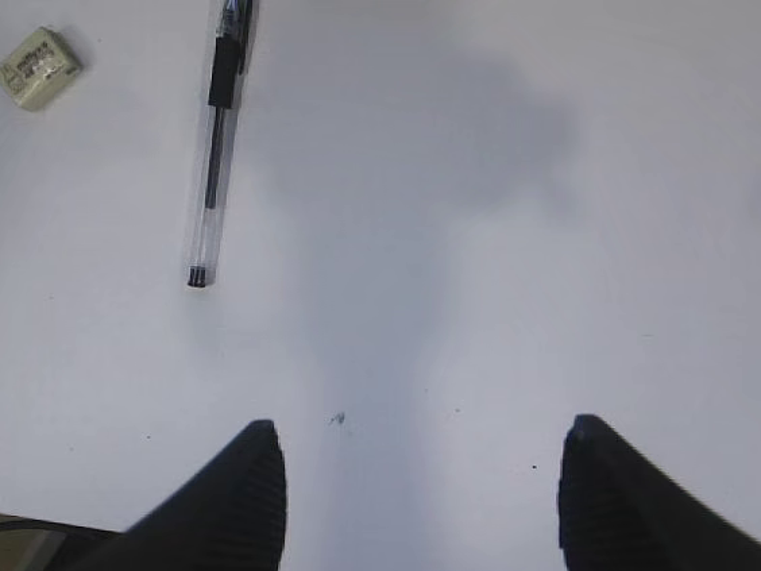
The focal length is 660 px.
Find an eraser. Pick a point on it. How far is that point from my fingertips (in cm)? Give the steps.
Where the fingertips would meet: pixel (417, 437), depth ≈ 12.1 cm
Eraser: pixel (37, 65), depth ≈ 29.9 cm
Forward = object depth - fingertip depth = 29.9 - 12.1 = 17.8 cm
Right of the fingertips ≈ -17.2 cm
Down from the fingertips ≈ -13.0 cm
Straight-line distance = √(forward² + right² + down²) = √(17.8² + (-17.2)² + (-13.0)²) = 28.0 cm
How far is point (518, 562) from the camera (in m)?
0.316
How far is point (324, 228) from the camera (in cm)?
30.8
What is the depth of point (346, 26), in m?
0.299
